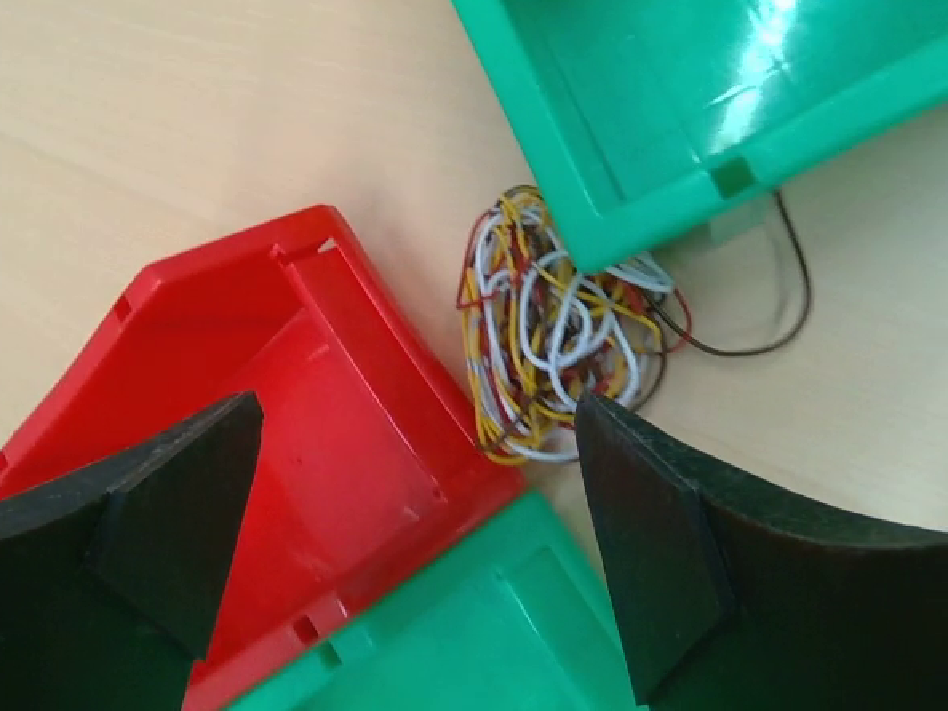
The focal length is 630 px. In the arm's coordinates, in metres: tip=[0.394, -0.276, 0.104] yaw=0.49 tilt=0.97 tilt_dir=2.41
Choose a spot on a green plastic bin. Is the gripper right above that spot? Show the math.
Green plastic bin: pixel (672, 79)
Where the gripper would land: (483, 390)
Gap right in the image ≈ 0.050 m
Gap up in the image ≈ 0.096 m
Image right, in the arm's axes = (cos(yaw), sin(yaw)) = (cos(0.49), sin(0.49)) = (0.882, 0.471)
Image up, in the arm's axes = (-sin(yaw), cos(yaw)) = (-0.471, 0.882)
Move = gap right × image right + gap up × image up = 0.050 × (0.882, 0.471) + 0.096 × (-0.471, 0.882) = (-0.001, 0.108) m
New position = tip + move = (0.394, -0.276) + (-0.001, 0.108) = (0.393, -0.168) m
Distance to move = √((-0.001)² + 0.108²) = 0.108 m
Lined up (within 0.02 m)? 0.108 ≥ 0.02, so no
